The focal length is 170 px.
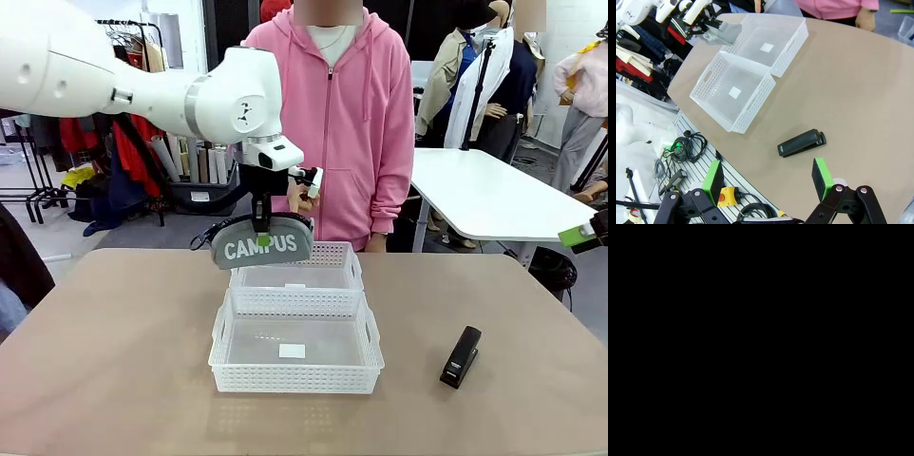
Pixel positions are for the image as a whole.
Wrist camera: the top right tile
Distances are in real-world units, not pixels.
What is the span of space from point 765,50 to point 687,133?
0.601 metres

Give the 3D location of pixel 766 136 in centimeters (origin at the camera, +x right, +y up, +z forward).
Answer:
(0.3, -6.0, 48.9)

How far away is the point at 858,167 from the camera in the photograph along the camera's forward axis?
342 millimetres

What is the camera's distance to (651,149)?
1.901m

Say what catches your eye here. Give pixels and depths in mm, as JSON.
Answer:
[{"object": "stapler", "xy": [802, 142], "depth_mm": 382}]

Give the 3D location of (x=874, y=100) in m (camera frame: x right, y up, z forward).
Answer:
(0.279, 0.038, 0.369)

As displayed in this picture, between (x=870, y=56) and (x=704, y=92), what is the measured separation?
2.007 ft

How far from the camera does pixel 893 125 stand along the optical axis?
32.7cm

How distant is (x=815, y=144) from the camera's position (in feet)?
1.286

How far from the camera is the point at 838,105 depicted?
1.360 feet

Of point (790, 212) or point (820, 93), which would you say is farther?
point (820, 93)

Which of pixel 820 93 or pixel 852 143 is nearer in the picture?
pixel 852 143

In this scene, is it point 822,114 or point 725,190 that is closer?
point 822,114

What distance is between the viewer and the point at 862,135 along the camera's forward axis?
361mm

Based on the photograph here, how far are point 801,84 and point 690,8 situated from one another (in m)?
0.375

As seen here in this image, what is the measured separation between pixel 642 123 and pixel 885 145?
1.052 meters

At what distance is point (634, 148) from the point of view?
1.667m

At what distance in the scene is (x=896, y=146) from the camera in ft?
1.012
